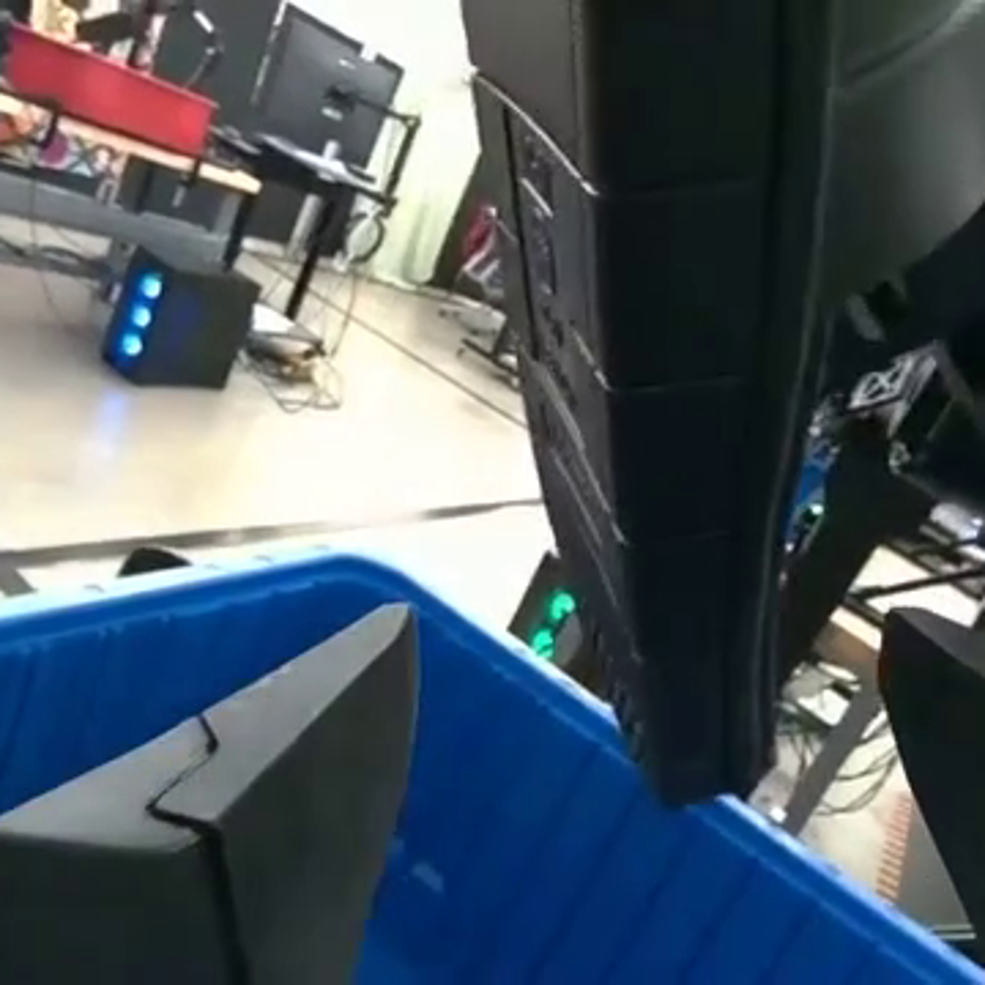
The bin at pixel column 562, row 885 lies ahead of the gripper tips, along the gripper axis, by 27.6 cm.
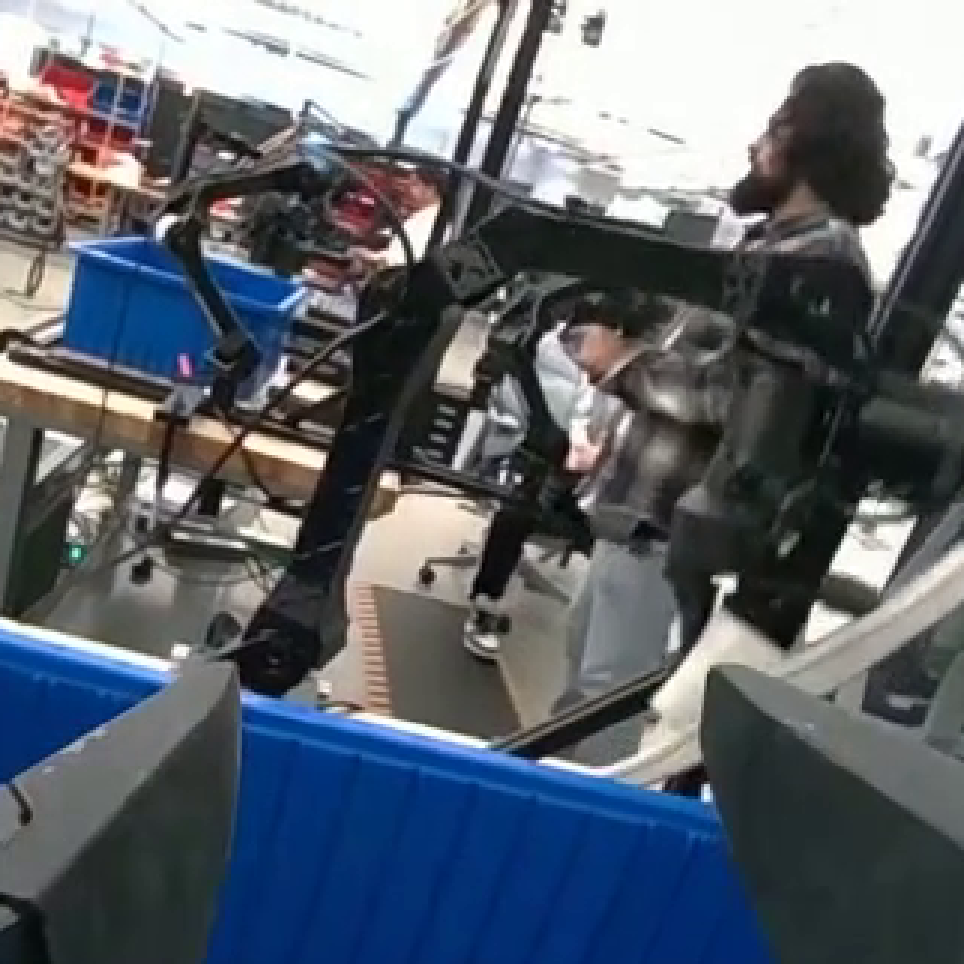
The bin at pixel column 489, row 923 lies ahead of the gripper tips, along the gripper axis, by 32.3 cm.
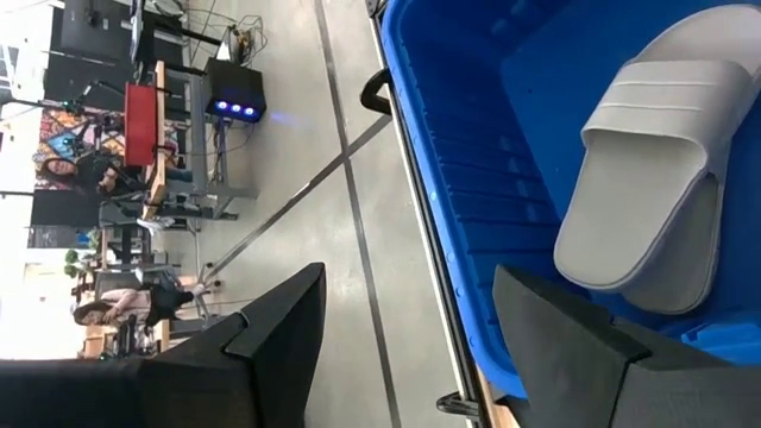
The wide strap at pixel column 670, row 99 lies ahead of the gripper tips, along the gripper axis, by 22.6 cm.
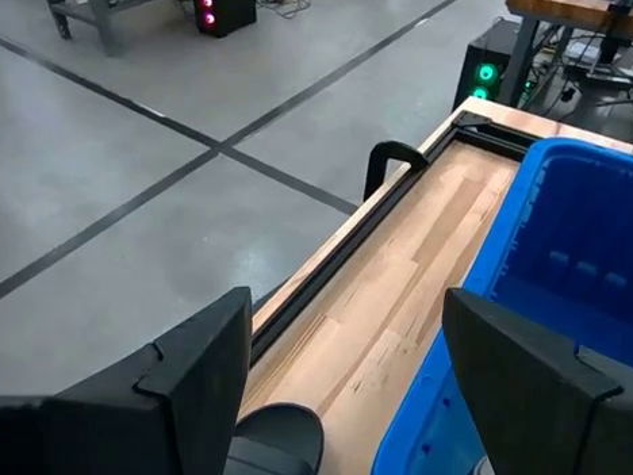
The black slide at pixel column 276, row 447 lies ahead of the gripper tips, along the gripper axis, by 22.0 cm.
